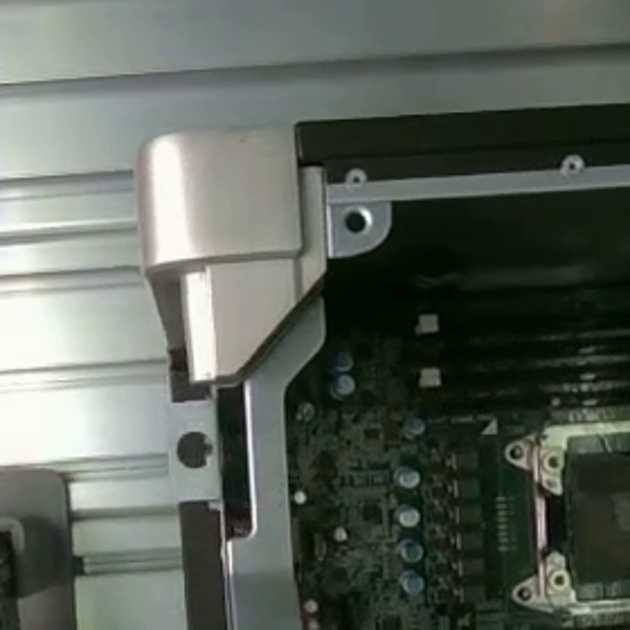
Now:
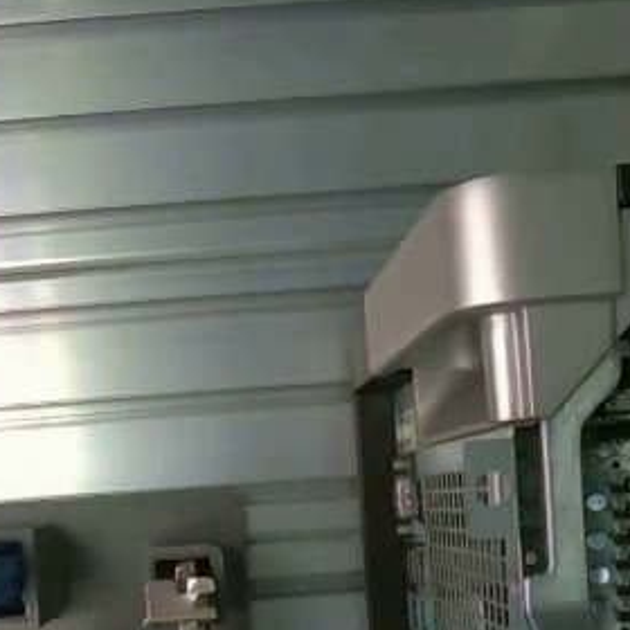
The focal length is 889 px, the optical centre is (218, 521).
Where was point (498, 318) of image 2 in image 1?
[189, 277]
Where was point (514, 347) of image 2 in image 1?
[200, 306]
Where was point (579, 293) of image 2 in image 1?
[259, 251]
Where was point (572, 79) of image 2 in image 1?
[398, 57]
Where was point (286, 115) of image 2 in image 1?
[113, 93]
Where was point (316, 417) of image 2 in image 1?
[141, 394]
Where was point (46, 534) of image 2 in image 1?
out of view
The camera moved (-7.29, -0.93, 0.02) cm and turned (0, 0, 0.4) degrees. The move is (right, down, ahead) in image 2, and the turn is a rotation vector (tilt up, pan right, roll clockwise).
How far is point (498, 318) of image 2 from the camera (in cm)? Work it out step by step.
Same point in image 1: (189, 277)
Lens distortion: small
Without the rotation = (189, 277) rotated by (0, 0, -0.4) degrees = (187, 277)
Disparity in x = 187 - 498 = -311 px
Pixels from centre = 187 - 218 = -31 px
Depth = (focal length · move right - pixels from centre · move ahead) / disparity = (889 · (-7.29) - (-31) · 0.02) / (-311) = (-6480.81 - (-0.62)) / (-311) = -6480.19 / (-311) = 20.8 cm
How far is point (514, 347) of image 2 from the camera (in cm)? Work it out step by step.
Same point in image 1: (200, 306)
Lens distortion: small
Without the rotation = (200, 306) rotated by (0, 0, -0.4) degrees = (198, 306)
Disparity in x = 198 - 514 = -316 px
Pixels from centre = 198 - 218 = -20 px
Depth = (focal length · move right - pixels from centre · move ahead) / disparity = (889 · (-7.29) - (-20) · 0.02) / (-316) = (-6480.81 - (-0.4)) / (-316) = -6480.41 / (-316) = 20.5 cm
